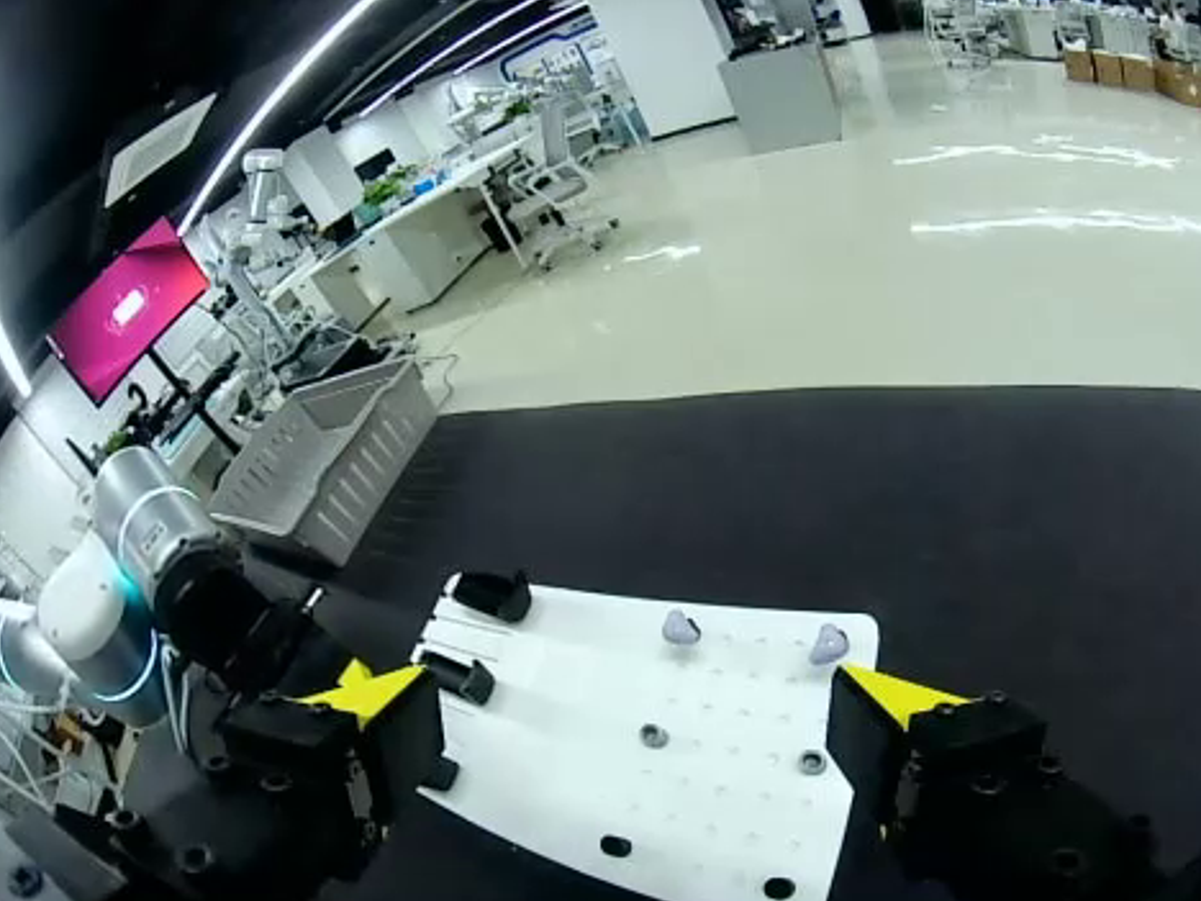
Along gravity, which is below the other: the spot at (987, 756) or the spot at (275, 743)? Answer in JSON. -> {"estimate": "spot at (987, 756)"}
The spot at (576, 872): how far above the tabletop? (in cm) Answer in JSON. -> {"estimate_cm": 0.0}
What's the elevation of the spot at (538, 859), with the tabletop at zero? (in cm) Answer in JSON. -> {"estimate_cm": 0.0}
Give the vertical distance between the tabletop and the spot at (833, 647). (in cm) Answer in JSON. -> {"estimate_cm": 2.6}
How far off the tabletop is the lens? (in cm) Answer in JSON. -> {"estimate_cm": 25.8}
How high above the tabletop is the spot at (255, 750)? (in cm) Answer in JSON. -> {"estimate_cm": 21.7}
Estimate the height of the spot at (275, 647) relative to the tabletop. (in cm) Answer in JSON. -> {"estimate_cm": 8.7}
